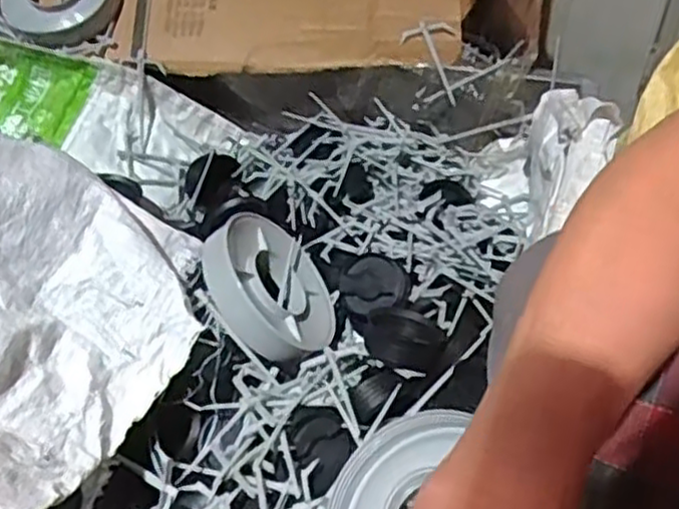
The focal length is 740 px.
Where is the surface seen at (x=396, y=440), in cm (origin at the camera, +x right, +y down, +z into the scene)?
(4.3, 14.1, 56.2)

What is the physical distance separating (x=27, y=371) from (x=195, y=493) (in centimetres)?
17.6

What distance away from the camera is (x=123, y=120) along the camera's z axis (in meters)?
0.973

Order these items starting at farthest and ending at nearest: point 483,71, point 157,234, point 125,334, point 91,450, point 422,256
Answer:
point 483,71
point 422,256
point 157,234
point 125,334
point 91,450

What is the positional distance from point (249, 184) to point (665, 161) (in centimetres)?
68.2

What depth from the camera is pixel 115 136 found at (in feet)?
3.170

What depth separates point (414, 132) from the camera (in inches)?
38.50

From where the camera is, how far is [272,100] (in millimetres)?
1063

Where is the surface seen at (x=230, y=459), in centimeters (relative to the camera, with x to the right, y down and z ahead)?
(-9.3, 17.5, 63.9)

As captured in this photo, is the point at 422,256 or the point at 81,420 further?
the point at 422,256

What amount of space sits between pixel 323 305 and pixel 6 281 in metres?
0.315

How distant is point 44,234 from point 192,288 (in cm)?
13.6

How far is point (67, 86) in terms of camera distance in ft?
3.182

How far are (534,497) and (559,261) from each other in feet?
0.316

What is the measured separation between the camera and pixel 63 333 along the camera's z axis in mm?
634

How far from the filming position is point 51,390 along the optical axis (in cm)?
59.9

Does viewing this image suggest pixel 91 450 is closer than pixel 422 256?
Yes

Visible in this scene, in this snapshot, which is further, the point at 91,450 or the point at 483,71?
the point at 483,71

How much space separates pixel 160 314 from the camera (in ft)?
2.134

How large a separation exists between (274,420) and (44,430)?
0.609 feet

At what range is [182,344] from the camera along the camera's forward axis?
65.2cm

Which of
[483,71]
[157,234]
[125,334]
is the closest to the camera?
[125,334]

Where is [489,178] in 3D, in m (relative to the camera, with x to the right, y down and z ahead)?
(0.204, -0.103, 1.001)
